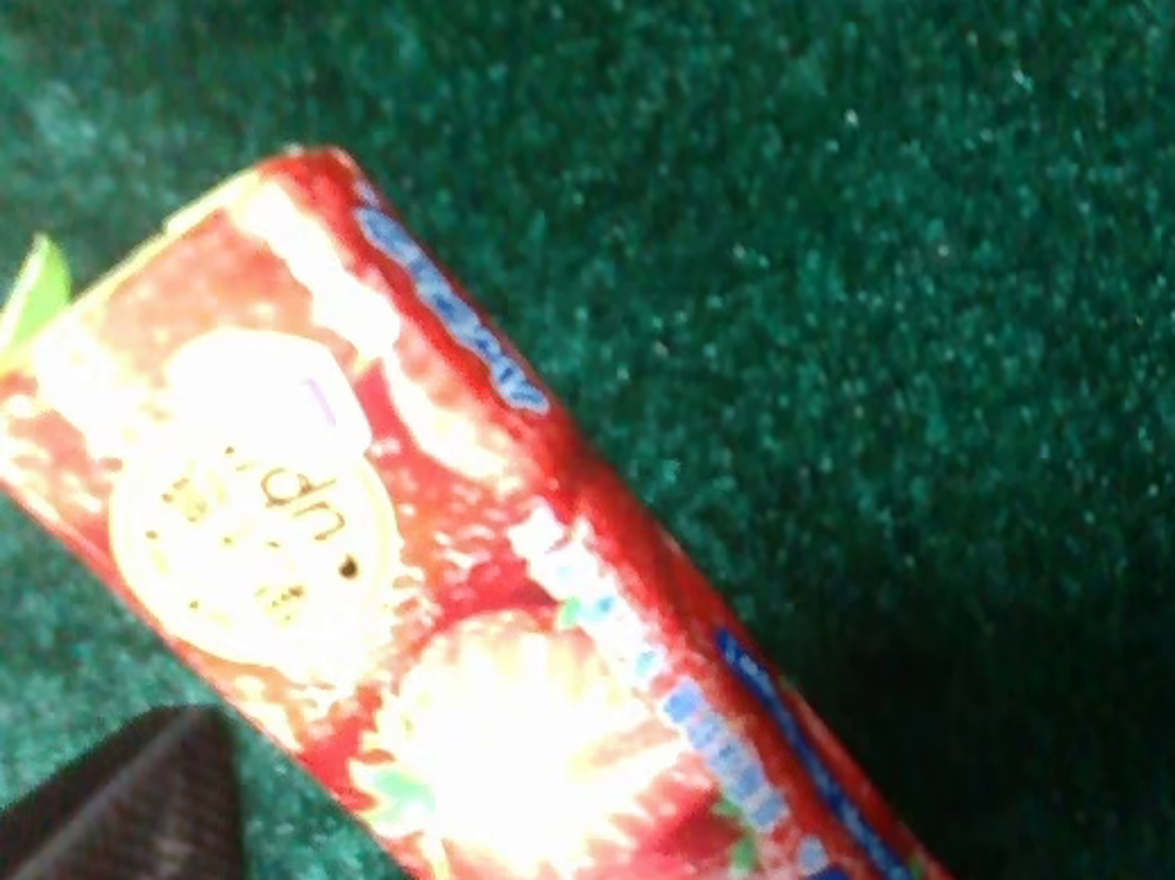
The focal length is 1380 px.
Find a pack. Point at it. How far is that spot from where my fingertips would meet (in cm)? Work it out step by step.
Where the fingertips would meet: at (759, 767), depth ≈ 12.0 cm
Pack: at (429, 629), depth ≈ 9.5 cm
Ahead = object depth - fingertip depth = 9.5 - 12.0 = -2.5 cm
Right of the fingertips ≈ -2.3 cm
Down from the fingertips ≈ -1.6 cm
Straight-line distance = sqrt(ahead^2 + right^2 + down^2) = sqrt((-2.5)^2 + (-2.3)^2 + (-1.6)^2) = 3.8 cm
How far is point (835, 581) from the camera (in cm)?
11.6
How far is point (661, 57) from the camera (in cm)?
10.2
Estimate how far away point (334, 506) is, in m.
0.09
